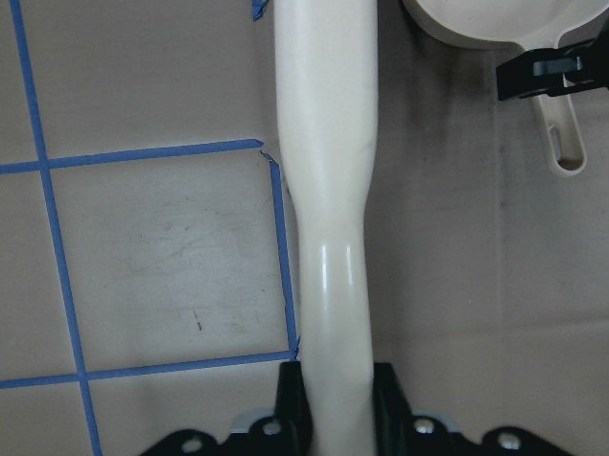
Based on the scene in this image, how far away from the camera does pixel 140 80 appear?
44.8 centimetres

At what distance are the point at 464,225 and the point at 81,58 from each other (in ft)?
1.395

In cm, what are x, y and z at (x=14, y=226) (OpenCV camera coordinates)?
(-30.1, -0.2, 47.1)

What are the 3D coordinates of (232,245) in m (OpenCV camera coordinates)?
(-0.076, 0.019, 0.478)

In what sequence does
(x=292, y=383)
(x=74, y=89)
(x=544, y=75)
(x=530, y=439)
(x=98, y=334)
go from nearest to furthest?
(x=530, y=439)
(x=292, y=383)
(x=544, y=75)
(x=74, y=89)
(x=98, y=334)

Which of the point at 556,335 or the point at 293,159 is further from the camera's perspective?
the point at 556,335

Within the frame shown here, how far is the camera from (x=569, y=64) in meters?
0.292

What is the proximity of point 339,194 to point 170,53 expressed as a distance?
369mm

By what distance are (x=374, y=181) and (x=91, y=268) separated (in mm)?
313

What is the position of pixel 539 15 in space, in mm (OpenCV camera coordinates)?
(236, -213, 444)

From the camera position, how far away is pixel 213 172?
46.5 centimetres

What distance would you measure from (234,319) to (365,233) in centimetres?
17.1

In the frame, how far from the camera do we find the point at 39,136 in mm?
456

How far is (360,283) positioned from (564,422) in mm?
519

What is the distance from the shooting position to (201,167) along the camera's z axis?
0.464 m

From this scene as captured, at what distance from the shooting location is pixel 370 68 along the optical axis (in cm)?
14.9

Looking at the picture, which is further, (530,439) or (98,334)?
(98,334)

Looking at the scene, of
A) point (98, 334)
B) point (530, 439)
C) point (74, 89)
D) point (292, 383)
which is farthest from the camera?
point (98, 334)

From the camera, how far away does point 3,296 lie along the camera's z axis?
1.585ft

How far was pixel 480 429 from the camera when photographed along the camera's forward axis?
51.7 cm

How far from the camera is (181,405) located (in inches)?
19.89

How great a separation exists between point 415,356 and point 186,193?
12.14 inches

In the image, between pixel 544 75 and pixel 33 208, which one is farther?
pixel 33 208
